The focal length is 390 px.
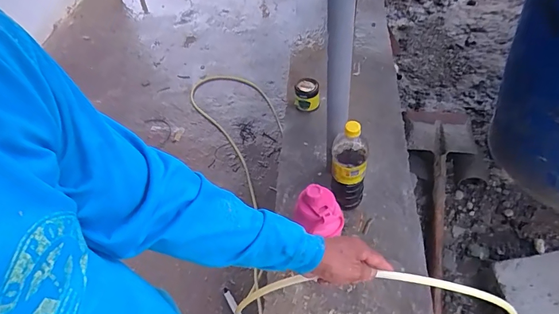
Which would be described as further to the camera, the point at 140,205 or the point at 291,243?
the point at 291,243

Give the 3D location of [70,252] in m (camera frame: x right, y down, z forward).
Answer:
(-0.134, 0.061, 0.248)

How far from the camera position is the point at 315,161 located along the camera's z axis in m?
1.049

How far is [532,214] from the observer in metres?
1.169

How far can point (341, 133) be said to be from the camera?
82.2cm

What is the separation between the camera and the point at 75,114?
0.893ft

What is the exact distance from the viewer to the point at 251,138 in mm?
1762

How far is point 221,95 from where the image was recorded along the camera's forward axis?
194.4 centimetres

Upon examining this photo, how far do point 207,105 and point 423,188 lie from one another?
1108 mm

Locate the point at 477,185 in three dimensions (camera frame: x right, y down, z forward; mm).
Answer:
(636, 91, 1244)

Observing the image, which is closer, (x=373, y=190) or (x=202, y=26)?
(x=373, y=190)

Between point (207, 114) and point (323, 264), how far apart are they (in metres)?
1.460

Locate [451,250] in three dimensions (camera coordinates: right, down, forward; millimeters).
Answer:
(511, 276, 1144)

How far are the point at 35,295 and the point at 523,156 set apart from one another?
1.291 metres

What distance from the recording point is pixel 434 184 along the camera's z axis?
1.257m

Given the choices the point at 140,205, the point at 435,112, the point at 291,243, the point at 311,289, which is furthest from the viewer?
the point at 435,112

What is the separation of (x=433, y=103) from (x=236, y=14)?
1.385 metres

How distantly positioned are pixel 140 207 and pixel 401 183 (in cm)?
77.8

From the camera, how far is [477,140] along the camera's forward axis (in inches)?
54.48

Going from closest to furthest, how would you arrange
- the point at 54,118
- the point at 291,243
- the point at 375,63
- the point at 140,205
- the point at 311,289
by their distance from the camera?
1. the point at 54,118
2. the point at 140,205
3. the point at 291,243
4. the point at 311,289
5. the point at 375,63

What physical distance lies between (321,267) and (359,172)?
0.364m

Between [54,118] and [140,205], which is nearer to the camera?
[54,118]

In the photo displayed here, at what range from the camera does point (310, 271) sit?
0.522m
